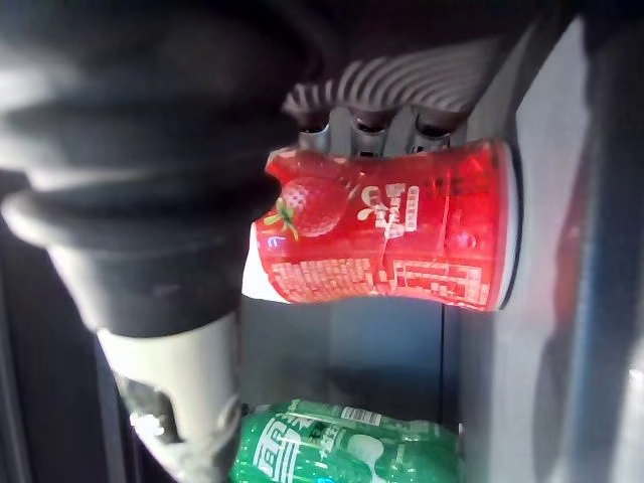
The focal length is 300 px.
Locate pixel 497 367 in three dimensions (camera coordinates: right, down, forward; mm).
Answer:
(69, 43, 115)

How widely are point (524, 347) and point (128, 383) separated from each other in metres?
0.10

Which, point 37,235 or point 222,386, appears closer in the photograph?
point 37,235

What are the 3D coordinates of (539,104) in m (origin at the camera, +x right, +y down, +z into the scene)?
(0.055, -0.036, 0.073)

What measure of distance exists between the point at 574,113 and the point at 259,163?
0.06 m

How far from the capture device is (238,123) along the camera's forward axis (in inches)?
1.93

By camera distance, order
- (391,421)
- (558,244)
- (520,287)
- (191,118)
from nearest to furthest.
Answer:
(191,118) < (558,244) < (520,287) < (391,421)

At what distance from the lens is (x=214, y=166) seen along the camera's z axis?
5.0 centimetres

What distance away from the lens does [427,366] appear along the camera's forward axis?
0.31 m

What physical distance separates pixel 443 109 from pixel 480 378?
0.425ft

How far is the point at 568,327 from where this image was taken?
0.210 feet

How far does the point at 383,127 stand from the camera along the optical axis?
0.367ft

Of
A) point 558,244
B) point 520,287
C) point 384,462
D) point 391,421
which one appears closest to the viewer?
point 558,244

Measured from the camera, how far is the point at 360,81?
0.224 feet

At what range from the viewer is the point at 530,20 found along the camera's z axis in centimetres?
5.5

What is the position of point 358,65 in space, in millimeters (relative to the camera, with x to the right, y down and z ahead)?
(9, -40, 64)

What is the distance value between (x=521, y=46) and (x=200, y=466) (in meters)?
0.14

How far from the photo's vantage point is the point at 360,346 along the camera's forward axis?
1.088 feet

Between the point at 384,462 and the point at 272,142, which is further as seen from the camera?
the point at 384,462

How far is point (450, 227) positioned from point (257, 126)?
6.3cm

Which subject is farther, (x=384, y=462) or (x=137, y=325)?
(x=384, y=462)

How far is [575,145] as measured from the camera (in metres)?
0.06

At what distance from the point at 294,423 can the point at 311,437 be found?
1.8 centimetres
